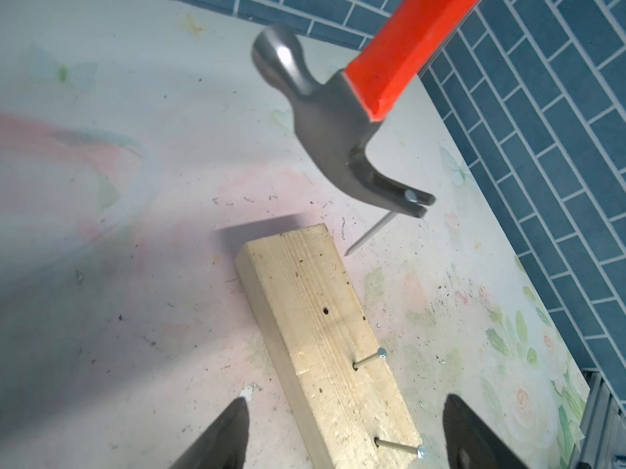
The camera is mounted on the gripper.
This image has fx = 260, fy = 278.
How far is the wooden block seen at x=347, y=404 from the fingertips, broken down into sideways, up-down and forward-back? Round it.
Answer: 0 cm to the right, 10 cm down and 7 cm forward, relative to the hand.
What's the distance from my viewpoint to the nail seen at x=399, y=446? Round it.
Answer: Looks like 20 cm.
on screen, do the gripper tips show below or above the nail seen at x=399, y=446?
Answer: The gripper tips appear above the nail seen at x=399, y=446 in the photo.
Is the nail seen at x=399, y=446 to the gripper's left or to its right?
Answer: From what I can see, right.
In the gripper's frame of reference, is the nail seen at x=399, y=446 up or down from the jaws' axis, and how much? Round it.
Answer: I'd say 13 cm down.
